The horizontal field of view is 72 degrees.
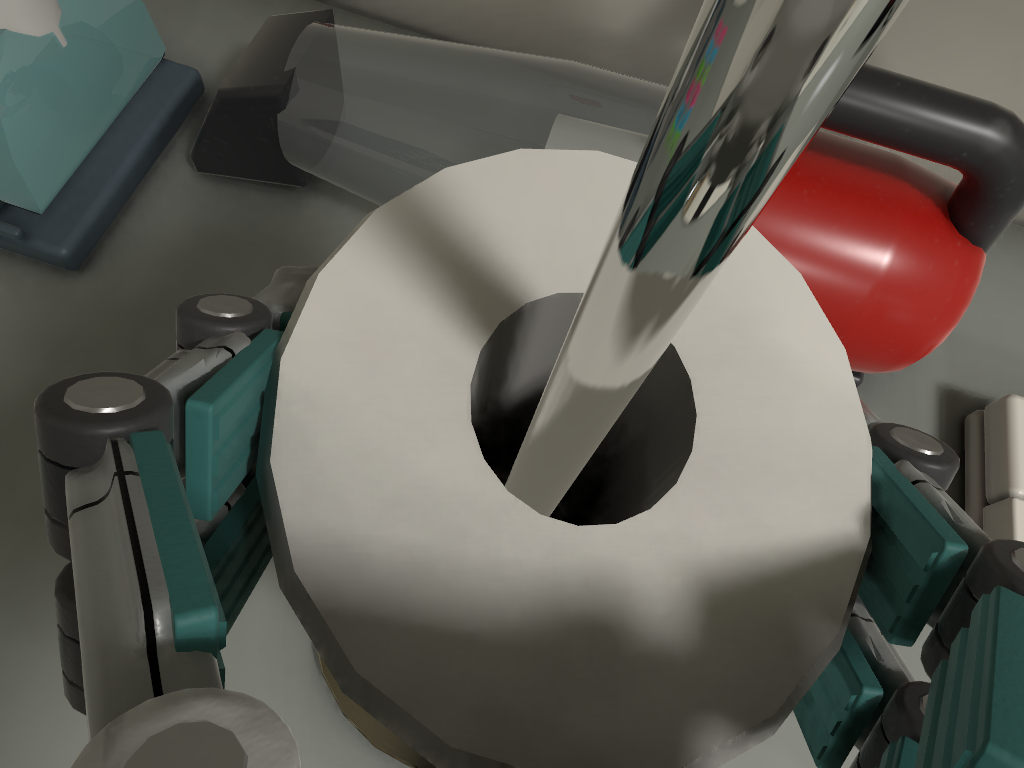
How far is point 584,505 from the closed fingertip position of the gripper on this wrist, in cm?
4.1

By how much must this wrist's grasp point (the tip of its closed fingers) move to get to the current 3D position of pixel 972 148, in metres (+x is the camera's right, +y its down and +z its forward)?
(0.160, -0.098, 0.108)

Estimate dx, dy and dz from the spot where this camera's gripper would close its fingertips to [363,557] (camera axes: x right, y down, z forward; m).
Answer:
(-0.028, 0.012, -0.053)

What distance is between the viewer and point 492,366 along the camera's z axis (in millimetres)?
129

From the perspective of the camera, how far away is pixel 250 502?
11.8 cm

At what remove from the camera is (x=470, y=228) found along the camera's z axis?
0.397 feet

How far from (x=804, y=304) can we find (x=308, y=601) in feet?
0.308

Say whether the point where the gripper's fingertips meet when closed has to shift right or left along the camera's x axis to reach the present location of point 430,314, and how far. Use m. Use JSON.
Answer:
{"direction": "left", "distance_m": 0.021}

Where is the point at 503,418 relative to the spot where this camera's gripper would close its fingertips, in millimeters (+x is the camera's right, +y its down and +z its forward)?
(-9, -4, 14)

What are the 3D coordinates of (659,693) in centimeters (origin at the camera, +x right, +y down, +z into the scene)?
(1.9, 4.1, 9.2)

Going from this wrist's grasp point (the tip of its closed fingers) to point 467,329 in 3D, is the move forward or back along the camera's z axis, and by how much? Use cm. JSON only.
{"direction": "back", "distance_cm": 3.6}

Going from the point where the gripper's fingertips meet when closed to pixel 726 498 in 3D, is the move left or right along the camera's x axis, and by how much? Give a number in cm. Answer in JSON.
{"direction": "right", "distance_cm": 2.5}

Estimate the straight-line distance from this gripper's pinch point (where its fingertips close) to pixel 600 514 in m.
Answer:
0.031

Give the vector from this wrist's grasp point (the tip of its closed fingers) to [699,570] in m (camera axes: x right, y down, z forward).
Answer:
(0.019, 0.015, -0.048)

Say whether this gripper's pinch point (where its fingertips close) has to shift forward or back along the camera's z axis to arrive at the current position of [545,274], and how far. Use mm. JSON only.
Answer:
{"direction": "back", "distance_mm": 30}

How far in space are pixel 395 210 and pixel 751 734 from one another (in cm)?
9.6

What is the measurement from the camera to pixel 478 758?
3.42 inches

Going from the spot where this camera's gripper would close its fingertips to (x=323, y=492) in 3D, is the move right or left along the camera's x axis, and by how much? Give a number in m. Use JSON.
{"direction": "left", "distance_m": 0.034}

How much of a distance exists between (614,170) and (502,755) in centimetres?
9.8

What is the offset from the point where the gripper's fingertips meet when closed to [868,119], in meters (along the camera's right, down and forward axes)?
(0.123, -0.109, 0.109)
